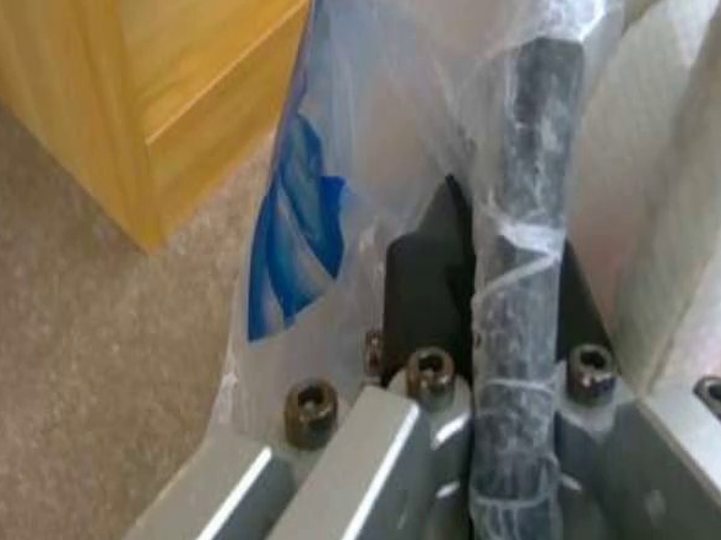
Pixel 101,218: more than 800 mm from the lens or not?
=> No.
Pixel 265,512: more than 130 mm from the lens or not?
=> No.
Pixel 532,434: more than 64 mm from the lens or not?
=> Yes.
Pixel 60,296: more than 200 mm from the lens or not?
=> Yes.
